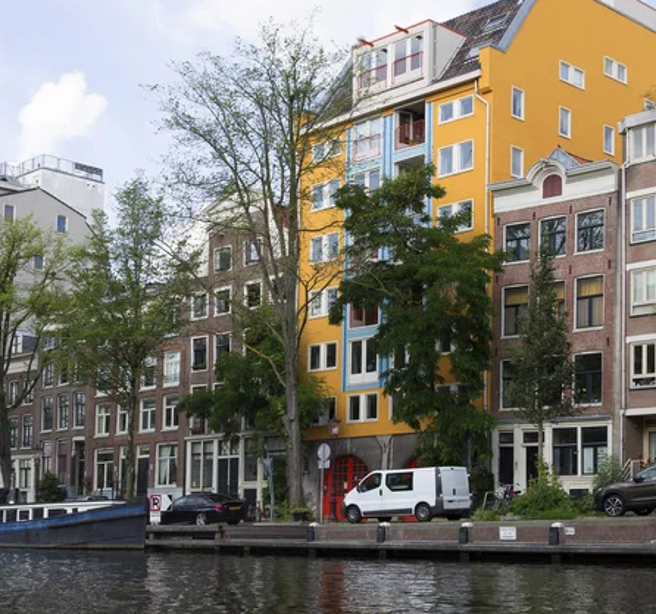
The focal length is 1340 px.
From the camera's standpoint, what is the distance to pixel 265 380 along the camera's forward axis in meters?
69.2

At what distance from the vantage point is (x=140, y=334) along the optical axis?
65.9m

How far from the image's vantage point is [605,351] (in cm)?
5788

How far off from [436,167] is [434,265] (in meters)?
7.66

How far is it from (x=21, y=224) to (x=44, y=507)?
2244cm

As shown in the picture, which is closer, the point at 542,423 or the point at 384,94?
the point at 542,423

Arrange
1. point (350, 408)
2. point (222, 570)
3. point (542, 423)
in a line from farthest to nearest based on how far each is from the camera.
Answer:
point (350, 408) > point (542, 423) > point (222, 570)

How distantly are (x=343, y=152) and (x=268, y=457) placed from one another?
16.6m

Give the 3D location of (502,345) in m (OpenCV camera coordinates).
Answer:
(8.07, 1.77, 62.16)

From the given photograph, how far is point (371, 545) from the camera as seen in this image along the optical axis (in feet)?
152

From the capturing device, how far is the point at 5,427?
74651 mm

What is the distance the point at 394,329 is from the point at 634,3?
2818cm

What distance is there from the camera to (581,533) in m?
40.5

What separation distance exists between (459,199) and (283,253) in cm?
1214

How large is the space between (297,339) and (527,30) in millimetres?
21415

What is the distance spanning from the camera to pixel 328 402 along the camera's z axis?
232 feet

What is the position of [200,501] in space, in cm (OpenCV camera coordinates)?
(-601, 916, 6338)

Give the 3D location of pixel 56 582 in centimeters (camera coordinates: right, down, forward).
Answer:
(-767, 777, 3797)

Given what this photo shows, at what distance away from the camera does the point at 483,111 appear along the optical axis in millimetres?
65626

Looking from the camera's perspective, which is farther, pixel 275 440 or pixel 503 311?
pixel 275 440

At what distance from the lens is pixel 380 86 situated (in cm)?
7137

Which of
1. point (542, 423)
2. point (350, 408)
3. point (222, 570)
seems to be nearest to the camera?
point (222, 570)

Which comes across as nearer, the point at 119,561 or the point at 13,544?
the point at 119,561
